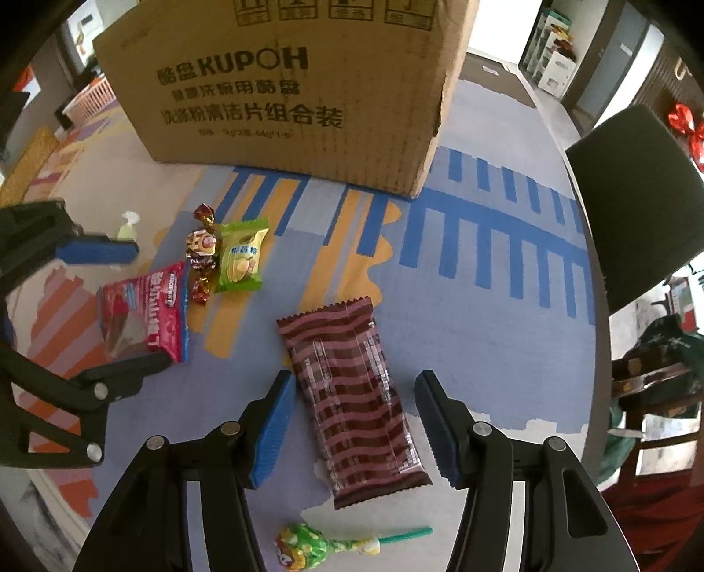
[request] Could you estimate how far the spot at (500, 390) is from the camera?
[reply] The spot at (500, 390) sits about 12.5 cm away.
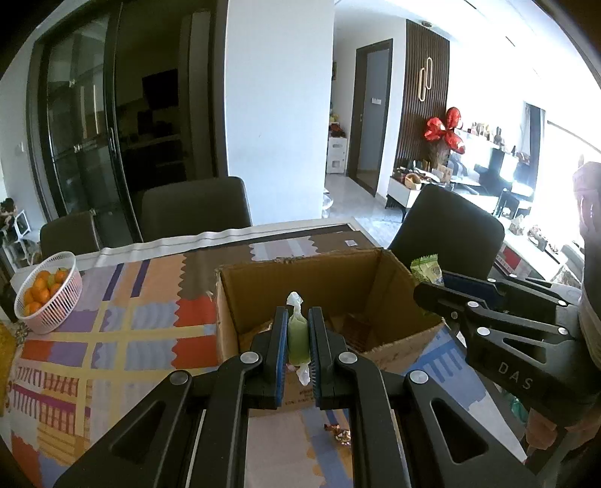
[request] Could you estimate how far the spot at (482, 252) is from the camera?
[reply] The spot at (482, 252) sits about 55.1 cm away.
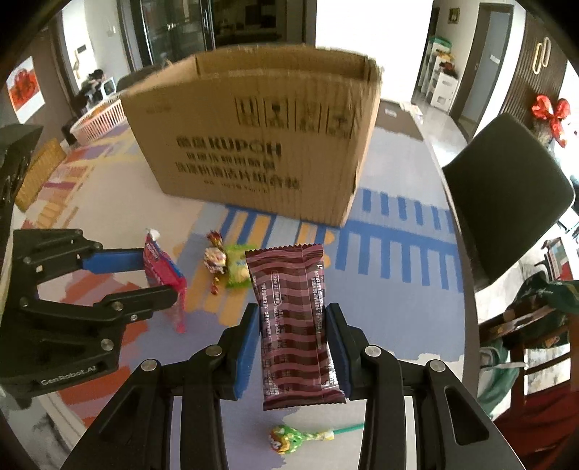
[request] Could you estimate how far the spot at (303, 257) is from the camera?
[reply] The spot at (303, 257) sits about 12.7 cm away.
